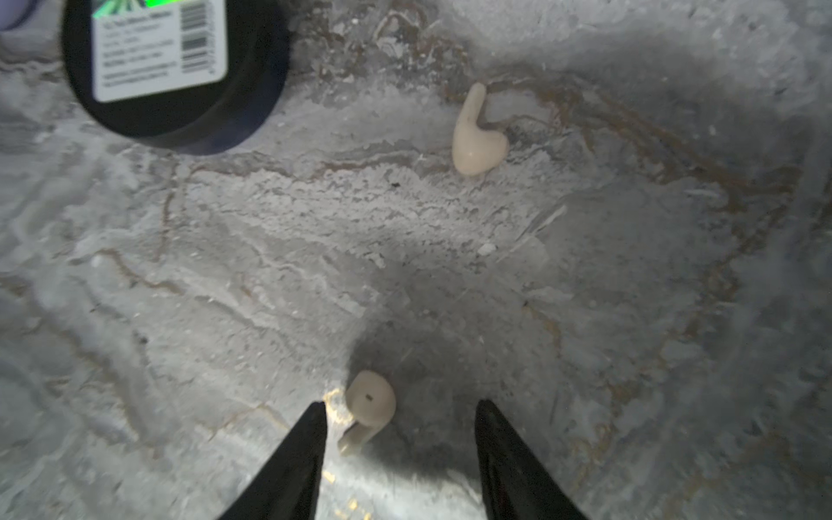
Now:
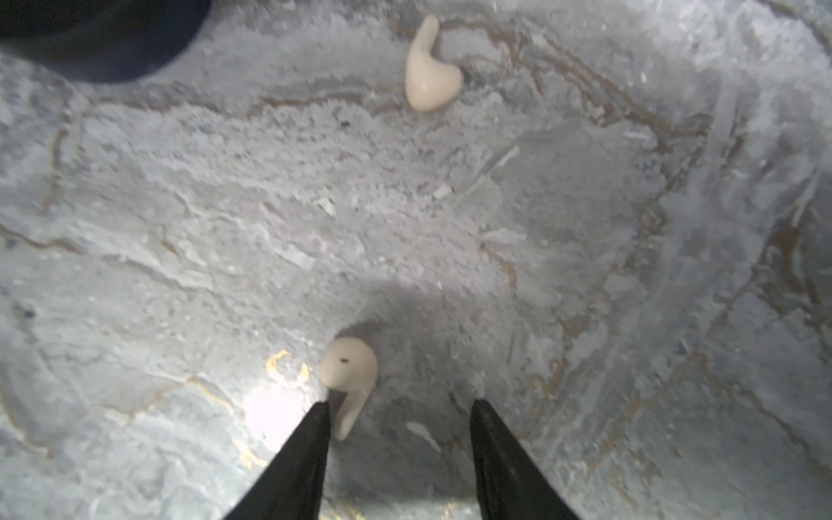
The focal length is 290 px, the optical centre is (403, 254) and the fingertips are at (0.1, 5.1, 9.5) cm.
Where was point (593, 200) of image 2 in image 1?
[649, 261]
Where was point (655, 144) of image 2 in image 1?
[726, 201]
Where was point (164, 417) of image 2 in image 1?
[238, 436]
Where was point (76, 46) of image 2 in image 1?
[188, 134]
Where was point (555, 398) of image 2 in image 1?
[602, 464]
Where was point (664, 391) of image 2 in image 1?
[732, 473]
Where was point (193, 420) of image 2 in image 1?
[261, 441]
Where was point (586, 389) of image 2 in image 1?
[637, 459]
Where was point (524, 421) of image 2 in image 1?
[567, 484]
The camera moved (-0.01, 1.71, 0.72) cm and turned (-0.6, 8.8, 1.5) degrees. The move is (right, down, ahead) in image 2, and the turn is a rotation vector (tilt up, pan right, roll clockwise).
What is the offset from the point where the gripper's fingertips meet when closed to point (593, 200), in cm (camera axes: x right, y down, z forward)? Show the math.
In image 1: (649, 261)
Lens distortion: small
Corrected for the turn = (649, 261) rotated by (0.6, -8.8, -1.5) degrees = (581, 252)
Parallax in y = 252 - 200 = 52 px
Pixels from centre = 252 - 254 = -2 px
Depth = (focal length · move down - pixels from centre · move ahead) / parallax = (290 · 1.71 - (-2) · 0.72) / 52 = (495.9 - (-1.44)) / 52 = 497.34 / 52 = 9.6 cm
Right of the camera = (x - centre x) · depth / focal length = (593 - 403) · 9.6 / 290 = 6.3 cm
Down from the camera = (y - centre y) · depth / focal length = (200 - 254) · 9.6 / 290 = -1.8 cm
From the fingertips = (right, down, depth) - fingertips = (6.3, -1.8, 9.6) - (0.1, 5.1, 9.5) = (6.2, -6.9, 0.1) cm
Between the fingers? no
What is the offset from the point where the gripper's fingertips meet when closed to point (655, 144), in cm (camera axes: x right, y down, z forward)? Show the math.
In image 1: (726, 201)
Lens distortion: small
Corrected for the turn = (726, 201) rotated by (0.6, -8.8, -1.5) degrees = (639, 199)
Parallax in y = 199 - 144 = 55 px
Pixels from centre = 199 - 254 = -55 px
Depth = (focal length · move down - pixels from centre · move ahead) / parallax = (290 · 1.71 - (-55) · 0.72) / 55 = (495.9 - (-39.6)) / 55 = 535.5 / 55 = 9.7 cm
Right of the camera ≈ 8.5 cm
Down from the camera ≈ -3.5 cm
From the fingertips = (right, down, depth) - fingertips = (8.5, -3.5, 9.7) - (0.1, 5.1, 9.5) = (8.4, -8.6, 0.2) cm
Between the fingers? no
